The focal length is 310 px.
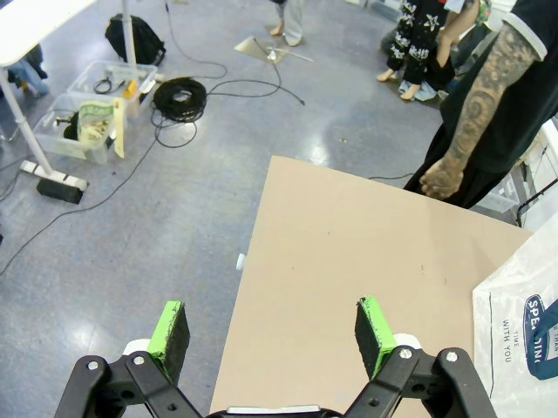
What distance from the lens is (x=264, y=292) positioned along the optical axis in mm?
487

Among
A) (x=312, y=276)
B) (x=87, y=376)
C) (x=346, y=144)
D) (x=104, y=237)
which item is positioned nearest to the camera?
(x=87, y=376)

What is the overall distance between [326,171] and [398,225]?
18.0 cm

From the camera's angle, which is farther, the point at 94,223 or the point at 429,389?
the point at 94,223

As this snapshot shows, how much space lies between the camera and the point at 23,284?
3.997 ft

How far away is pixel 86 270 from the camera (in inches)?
52.29

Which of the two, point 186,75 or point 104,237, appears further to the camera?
point 186,75

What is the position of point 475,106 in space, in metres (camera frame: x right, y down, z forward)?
(0.404, -0.253, 0.551)

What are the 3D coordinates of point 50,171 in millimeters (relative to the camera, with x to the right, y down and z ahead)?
(-1395, -325, 1484)

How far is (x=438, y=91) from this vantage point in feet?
7.89

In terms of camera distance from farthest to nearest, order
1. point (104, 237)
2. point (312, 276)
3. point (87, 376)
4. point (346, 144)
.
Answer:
point (346, 144), point (104, 237), point (312, 276), point (87, 376)

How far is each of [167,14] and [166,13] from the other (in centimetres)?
3.0

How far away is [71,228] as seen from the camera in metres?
1.41

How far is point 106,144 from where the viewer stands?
164.4cm

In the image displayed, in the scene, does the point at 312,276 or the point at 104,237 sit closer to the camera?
the point at 312,276

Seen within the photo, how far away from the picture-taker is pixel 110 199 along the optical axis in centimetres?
152.0

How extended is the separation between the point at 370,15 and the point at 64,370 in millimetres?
4443

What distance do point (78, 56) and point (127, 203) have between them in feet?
5.92

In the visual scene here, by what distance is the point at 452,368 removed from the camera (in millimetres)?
78

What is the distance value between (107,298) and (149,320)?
242 mm

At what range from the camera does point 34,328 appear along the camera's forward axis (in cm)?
113.5

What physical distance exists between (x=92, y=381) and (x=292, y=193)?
0.53 metres

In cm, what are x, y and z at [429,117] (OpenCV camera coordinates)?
(117.7, -88.2, 228.5)
